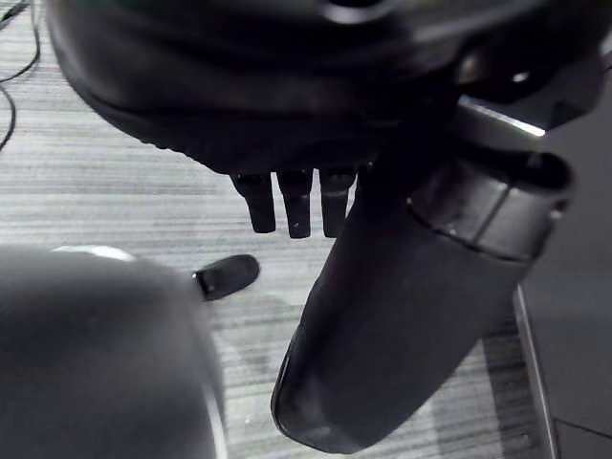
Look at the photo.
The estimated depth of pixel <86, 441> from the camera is 131 millimeters.
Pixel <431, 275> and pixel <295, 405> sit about 68 millimeters from each other.
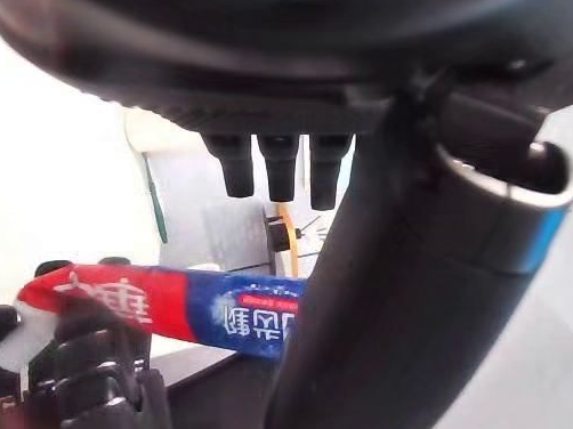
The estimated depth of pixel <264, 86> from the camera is 54 millimeters.
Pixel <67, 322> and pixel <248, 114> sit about 147 millimeters from each other.
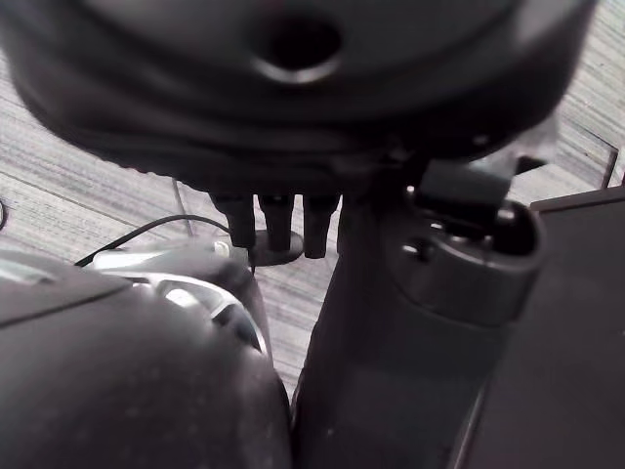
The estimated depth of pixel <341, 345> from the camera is 71 millimeters.
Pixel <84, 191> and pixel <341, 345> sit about 677 millimeters from each other.
